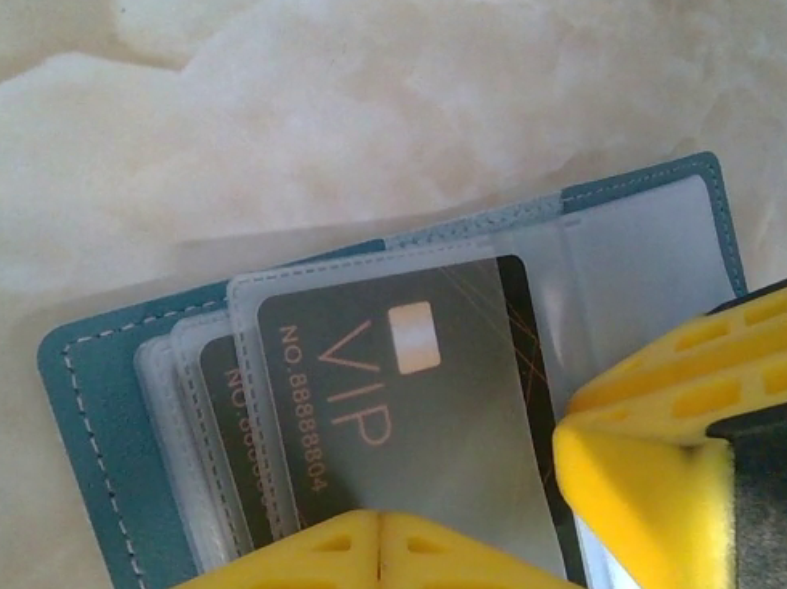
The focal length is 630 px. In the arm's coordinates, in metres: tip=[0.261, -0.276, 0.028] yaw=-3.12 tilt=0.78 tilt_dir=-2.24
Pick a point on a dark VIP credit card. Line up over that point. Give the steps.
Dark VIP credit card: pixel (400, 406)
Going straight down, the gripper lands at: (328, 525)
Offset right in the picture ≈ 0.009 m
Offset up in the picture ≈ 0.020 m
Picture right, in the arm's axes = (cos(yaw), sin(yaw)) = (cos(-3.12), sin(-3.12)) = (-1.000, -0.022)
Picture up, in the arm's axes = (-sin(yaw), cos(yaw)) = (0.022, -1.000)
Move = offset right * picture right + offset up * picture up = 0.009 * (-1.000, -0.022) + 0.020 * (0.022, -1.000) = (-0.009, -0.020) m
New position = tip + move = (0.261, -0.276) + (-0.009, -0.020) = (0.252, -0.296) m
Length of the move = sqrt((-0.009)^2 + (-0.020)^2) = 0.022 m
Lined up to begin with (within 0.02 m)? 0.022 >= 0.02, so no
